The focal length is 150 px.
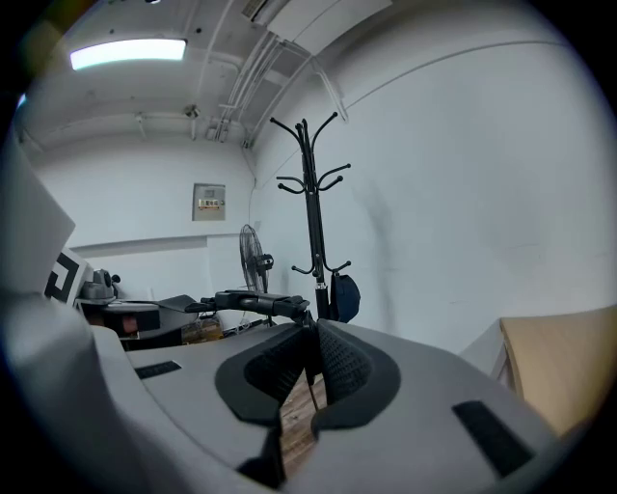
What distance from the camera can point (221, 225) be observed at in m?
2.057

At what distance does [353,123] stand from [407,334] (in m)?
1.441

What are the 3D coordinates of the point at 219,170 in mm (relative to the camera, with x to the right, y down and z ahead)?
(-1526, -1309, 2060)

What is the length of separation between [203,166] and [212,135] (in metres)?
0.609

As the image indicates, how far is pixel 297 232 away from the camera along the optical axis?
1.474 metres

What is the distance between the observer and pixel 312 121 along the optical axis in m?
1.180

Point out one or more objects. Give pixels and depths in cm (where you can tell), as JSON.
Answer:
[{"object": "thin band", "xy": [313, 392]}, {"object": "dark blue bag", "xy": [346, 293], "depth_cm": 56.3}]

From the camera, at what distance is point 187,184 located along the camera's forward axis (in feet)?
5.716

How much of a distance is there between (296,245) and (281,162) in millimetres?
1109

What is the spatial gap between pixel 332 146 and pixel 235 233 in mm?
1887

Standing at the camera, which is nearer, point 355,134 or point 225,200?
point 355,134

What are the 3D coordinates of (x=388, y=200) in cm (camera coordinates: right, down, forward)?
(44.4, -26.9, 74.3)

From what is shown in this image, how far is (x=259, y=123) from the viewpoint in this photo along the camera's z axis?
190.0 cm

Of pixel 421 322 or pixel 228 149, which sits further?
pixel 228 149

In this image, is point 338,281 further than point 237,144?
No

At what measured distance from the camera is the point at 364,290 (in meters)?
0.891

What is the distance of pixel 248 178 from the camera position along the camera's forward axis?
237.0cm

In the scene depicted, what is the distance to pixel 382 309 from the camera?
0.797 meters
